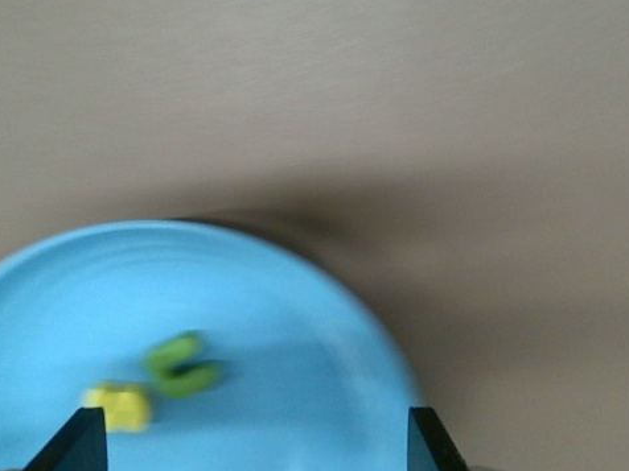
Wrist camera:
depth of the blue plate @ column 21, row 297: 18.7 centimeters.
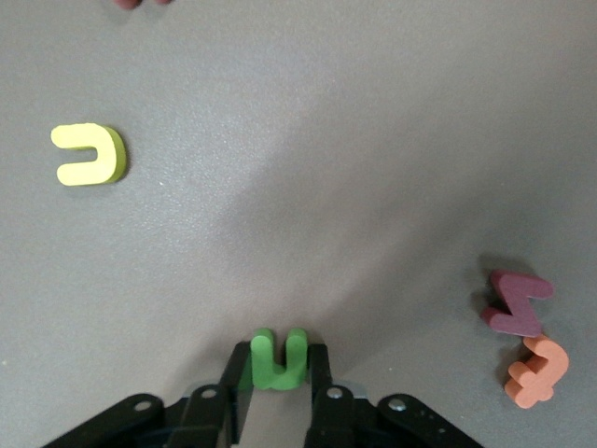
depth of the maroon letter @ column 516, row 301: 14.3 centimeters.
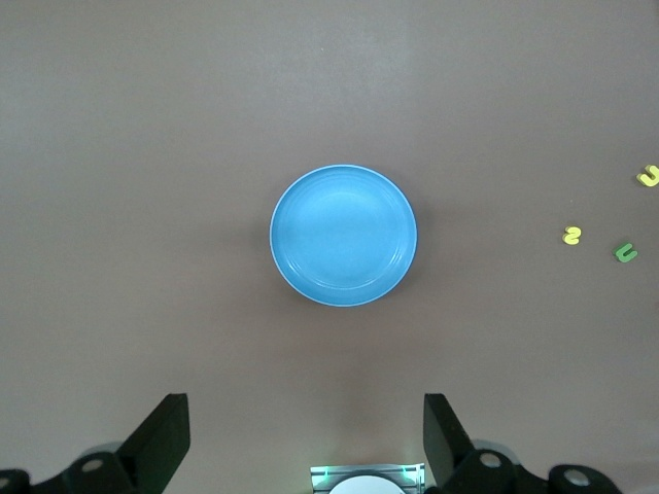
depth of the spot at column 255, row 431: 65.8 centimeters.
